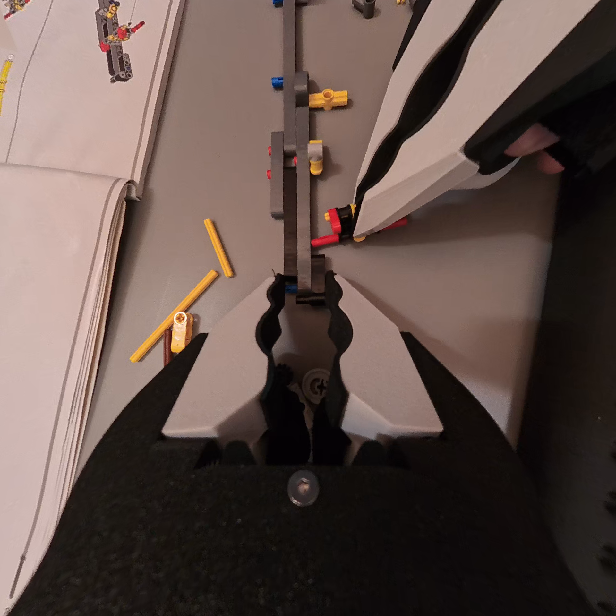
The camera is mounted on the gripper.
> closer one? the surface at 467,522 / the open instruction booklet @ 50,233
The surface at 467,522 is closer to the camera.
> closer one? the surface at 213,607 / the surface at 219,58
The surface at 213,607 is closer to the camera.
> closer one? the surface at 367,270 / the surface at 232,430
The surface at 232,430 is closer to the camera.
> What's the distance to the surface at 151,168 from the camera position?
Roughly 17.0 cm.
